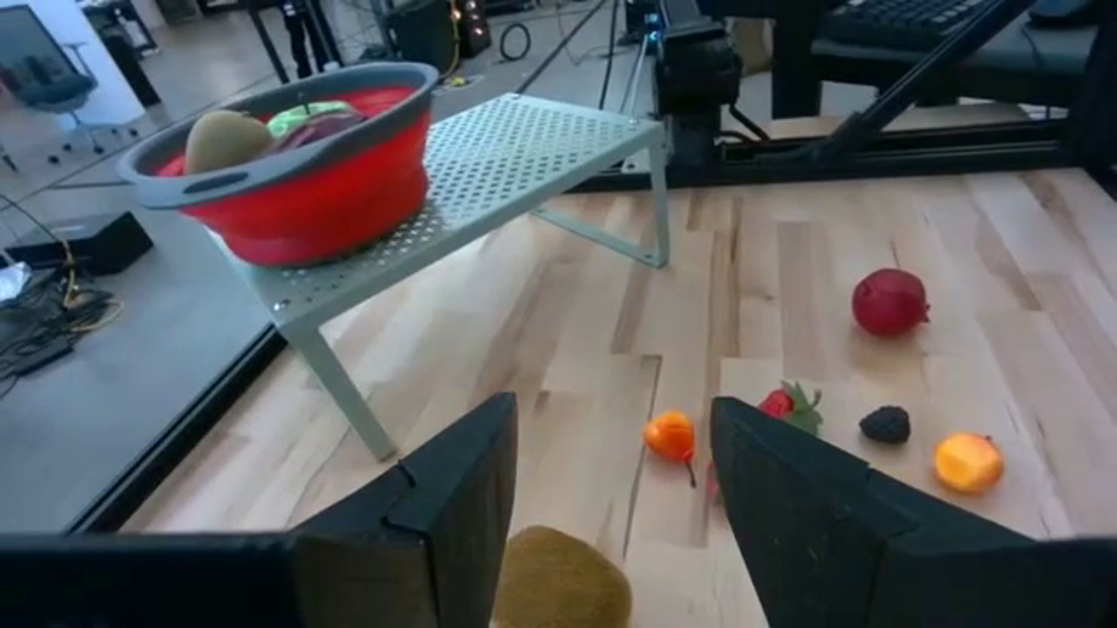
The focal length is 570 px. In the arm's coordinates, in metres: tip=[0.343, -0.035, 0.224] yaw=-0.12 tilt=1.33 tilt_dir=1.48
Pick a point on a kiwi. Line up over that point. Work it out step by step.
Kiwi: at (231, 138)
Where the gripper would land: below the image
Offset right in the image ≈ -0.217 m
Offset up in the image ≈ 0.266 m
Image right, in the arm's axes = (cos(yaw), sin(yaw)) = (cos(-0.12), sin(-0.12)) = (0.993, -0.120)
Image up, in the arm's axes = (-sin(yaw), cos(yaw)) = (0.120, 0.993)
Move = offset right * image right + offset up * image up = -0.217 * (0.993, -0.120) + 0.266 * (0.120, 0.993) = (-0.184, 0.290) m
New position = tip + move = (0.343, -0.035) + (-0.184, 0.290) = (0.159, 0.255) m
Distance to move = sqrt((-0.184)^2 + 0.290^2) = 0.343 m
Lined up before the move (within 0.02 m)? 0.343 >= 0.02, so no
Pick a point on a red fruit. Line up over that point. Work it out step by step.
Red fruit: at (890, 295)
Where the gripper would land: below the image
Offset right in the image ≈ 0.197 m
Offset up in the image ≈ 0.251 m
Image right, in the arm's axes = (cos(yaw), sin(yaw)) = (cos(-0.12), sin(-0.12)) = (0.993, -0.120)
Image up, in the arm's axes = (-sin(yaw), cos(yaw)) = (0.120, 0.993)
Move = offset right * image right + offset up * image up = 0.197 * (0.993, -0.120) + 0.251 * (0.120, 0.993) = (0.226, 0.226) m
New position = tip + move = (0.343, -0.035) + (0.226, 0.226) = (0.569, 0.191) m
Distance to move = sqrt(0.226^2 + 0.226^2) = 0.320 m
Lined up before the move (within 0.02 m)? 0.320 >= 0.02, so no
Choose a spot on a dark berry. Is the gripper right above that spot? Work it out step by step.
Dark berry: at (885, 426)
Where the gripper would land: below the image
Offset right in the image ≈ 0.159 m
Offset up in the image ≈ 0.162 m
Image right, in the arm's axes = (cos(yaw), sin(yaw)) = (cos(-0.12), sin(-0.12)) = (0.993, -0.120)
Image up, in the arm's axes = (-sin(yaw), cos(yaw)) = (0.120, 0.993)
Move = offset right * image right + offset up * image up = 0.159 * (0.993, -0.120) + 0.162 * (0.120, 0.993) = (0.177, 0.142) m
New position = tip + move = (0.343, -0.035) + (0.177, 0.142) = (0.520, 0.107) m
Distance to move = sqrt(0.177^2 + 0.142^2) = 0.227 m
Lined up (within 0.02 m)? 0.227 >= 0.02, so no
